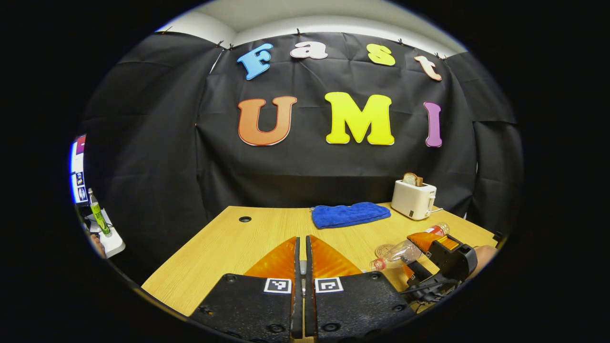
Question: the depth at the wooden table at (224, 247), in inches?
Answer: Close to 14.0 in.

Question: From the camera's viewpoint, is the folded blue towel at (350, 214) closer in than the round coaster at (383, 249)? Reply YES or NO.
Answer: NO

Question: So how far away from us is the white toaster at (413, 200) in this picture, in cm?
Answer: 49.1 cm or so.

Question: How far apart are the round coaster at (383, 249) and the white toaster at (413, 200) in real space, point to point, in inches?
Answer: That's roughly 11.3 in.

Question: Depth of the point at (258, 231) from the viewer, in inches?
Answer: 19.0 in or so.

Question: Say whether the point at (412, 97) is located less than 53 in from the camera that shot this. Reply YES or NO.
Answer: YES

